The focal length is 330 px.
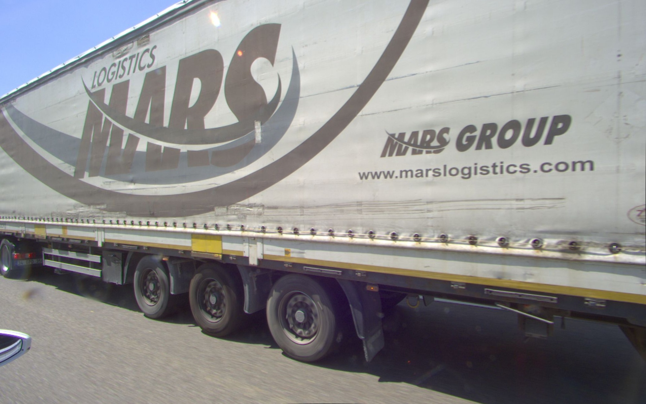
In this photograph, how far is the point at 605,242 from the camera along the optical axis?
6.57 feet

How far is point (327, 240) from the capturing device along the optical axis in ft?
9.83

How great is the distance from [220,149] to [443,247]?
2.61 m

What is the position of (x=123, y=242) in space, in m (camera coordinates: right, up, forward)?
(-2.98, -0.49, 4.93)

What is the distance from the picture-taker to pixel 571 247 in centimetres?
210

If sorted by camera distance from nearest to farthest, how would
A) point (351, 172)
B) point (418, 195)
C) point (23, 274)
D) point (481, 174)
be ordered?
point (481, 174), point (418, 195), point (351, 172), point (23, 274)

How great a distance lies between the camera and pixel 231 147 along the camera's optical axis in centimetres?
368

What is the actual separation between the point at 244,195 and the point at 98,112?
3529 mm

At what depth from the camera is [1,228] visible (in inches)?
303

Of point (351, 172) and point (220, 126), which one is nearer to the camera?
point (351, 172)

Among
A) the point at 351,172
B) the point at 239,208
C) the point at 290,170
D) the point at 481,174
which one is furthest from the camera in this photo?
the point at 239,208

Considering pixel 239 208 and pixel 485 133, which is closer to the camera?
pixel 485 133

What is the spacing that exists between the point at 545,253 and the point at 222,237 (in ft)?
10.0

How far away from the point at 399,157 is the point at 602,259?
145 centimetres

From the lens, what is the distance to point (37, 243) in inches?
293

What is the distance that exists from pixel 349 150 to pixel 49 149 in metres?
6.46

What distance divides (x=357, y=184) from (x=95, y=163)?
467 cm

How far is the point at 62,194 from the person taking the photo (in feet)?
19.6

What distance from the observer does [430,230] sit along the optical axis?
254 centimetres

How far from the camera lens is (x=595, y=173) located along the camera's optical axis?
6.67ft

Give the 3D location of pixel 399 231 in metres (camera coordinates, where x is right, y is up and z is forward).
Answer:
(0.62, -0.18, 2.67)

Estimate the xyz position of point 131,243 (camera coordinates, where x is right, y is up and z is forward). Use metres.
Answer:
(-2.81, -0.50, 4.83)
